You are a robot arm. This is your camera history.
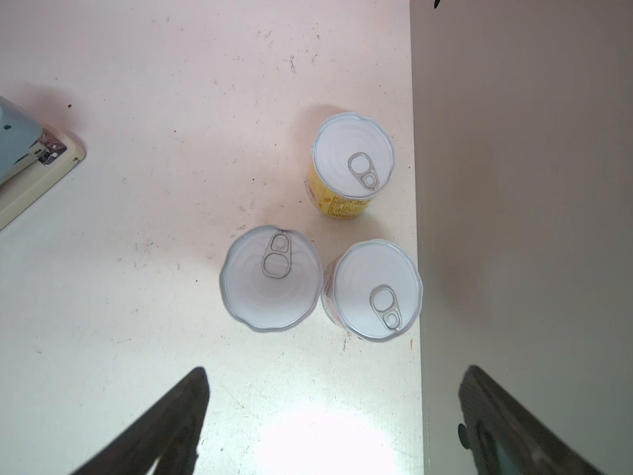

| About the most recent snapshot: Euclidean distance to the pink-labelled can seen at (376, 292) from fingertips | 5 in. |
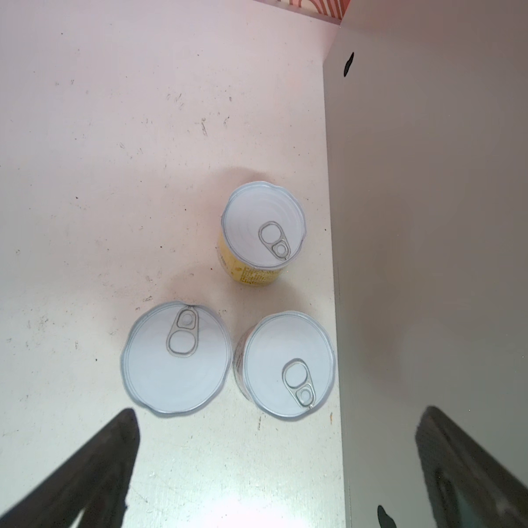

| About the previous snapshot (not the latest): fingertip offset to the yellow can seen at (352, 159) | Right 1 in, up 2 in, forward 7 in. |
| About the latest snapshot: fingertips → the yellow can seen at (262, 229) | 7 in. |
